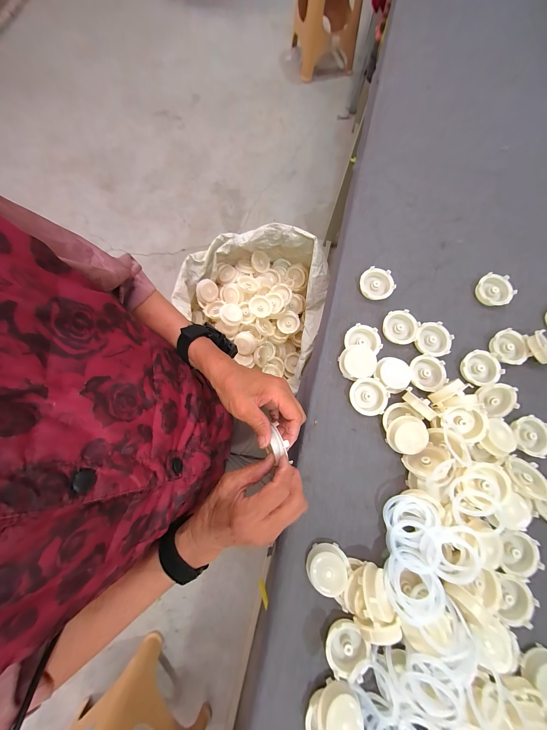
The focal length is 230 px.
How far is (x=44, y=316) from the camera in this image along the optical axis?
15.6 cm

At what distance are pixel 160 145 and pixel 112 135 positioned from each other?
29.0cm

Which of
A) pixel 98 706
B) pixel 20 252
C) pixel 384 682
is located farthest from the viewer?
pixel 98 706

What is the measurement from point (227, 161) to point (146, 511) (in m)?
1.654

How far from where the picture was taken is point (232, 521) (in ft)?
0.747

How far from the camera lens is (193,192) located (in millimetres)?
1230

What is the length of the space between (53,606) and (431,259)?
25.36 inches

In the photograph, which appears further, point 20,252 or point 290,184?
point 290,184

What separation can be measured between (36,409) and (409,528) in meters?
0.435

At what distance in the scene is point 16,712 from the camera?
18.8 centimetres

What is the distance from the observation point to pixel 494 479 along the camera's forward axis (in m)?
0.313

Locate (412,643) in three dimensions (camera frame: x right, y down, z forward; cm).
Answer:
(17.0, 34.0, 28.5)

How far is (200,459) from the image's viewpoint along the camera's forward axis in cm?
27.9

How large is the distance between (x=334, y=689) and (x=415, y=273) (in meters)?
0.626

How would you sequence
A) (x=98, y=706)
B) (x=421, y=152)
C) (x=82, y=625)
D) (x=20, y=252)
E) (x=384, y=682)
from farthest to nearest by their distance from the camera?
(x=98, y=706), (x=421, y=152), (x=384, y=682), (x=82, y=625), (x=20, y=252)

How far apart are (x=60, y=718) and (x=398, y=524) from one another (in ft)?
4.987

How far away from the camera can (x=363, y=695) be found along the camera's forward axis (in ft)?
0.968

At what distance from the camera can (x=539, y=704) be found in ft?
0.934

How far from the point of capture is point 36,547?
0.482ft

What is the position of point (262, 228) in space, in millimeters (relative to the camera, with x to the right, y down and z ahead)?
(-27, -321, 549)

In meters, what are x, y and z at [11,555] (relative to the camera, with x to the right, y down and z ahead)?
(-0.156, 0.113, 0.139)

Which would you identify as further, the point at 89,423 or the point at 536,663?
the point at 536,663
